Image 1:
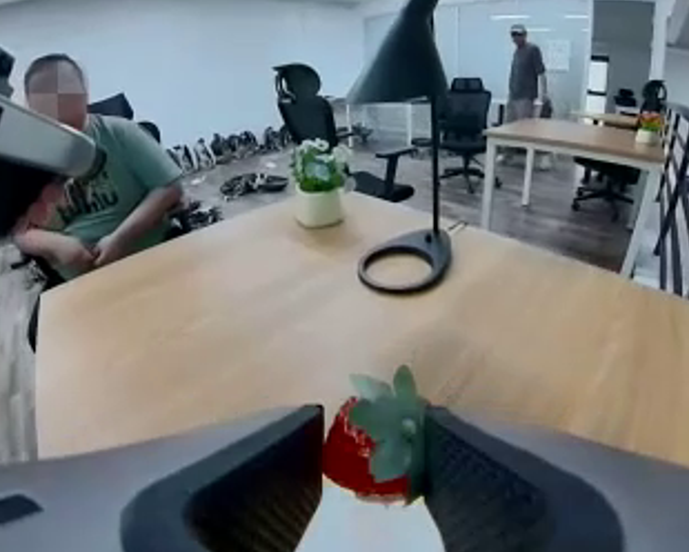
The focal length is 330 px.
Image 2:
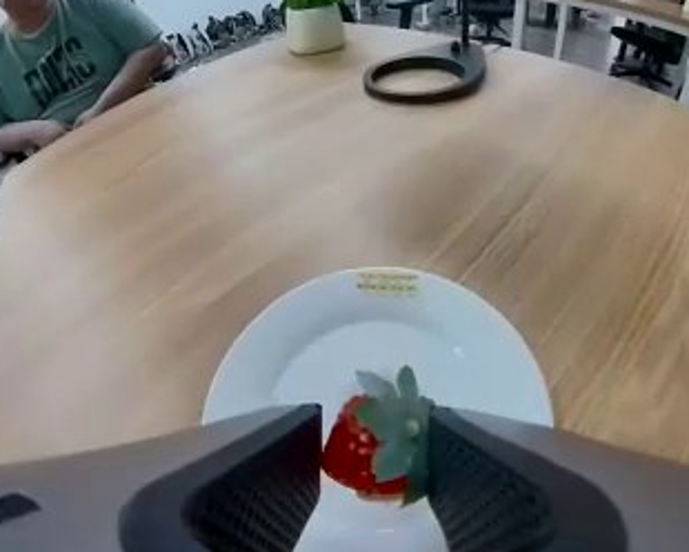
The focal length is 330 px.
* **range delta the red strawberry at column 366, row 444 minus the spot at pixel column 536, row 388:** -1 inch
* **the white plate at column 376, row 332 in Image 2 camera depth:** 7 inches
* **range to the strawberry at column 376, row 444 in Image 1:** 4 inches
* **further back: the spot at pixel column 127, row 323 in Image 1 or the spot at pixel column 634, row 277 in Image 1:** The spot at pixel column 634, row 277 in Image 1
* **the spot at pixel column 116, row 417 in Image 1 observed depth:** 14 inches
